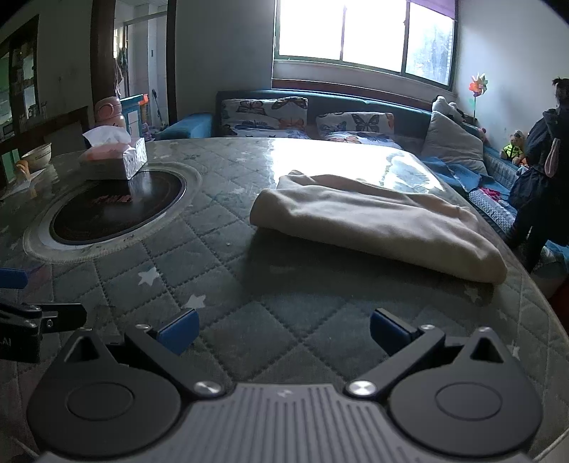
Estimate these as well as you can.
* **camera-to-point <100, 109> distance:** 436mm
* **camera-to-point <67, 313> distance:** 128mm
* **camera-to-point <192, 306> distance:** 200mm
* **camera-to-point <252, 339> distance:** 179mm
* **camera-to-point <152, 366> distance:** 65mm
* **camera-to-point <475, 92> distance:** 1630mm
* **point <74, 245> depth value:** 253mm
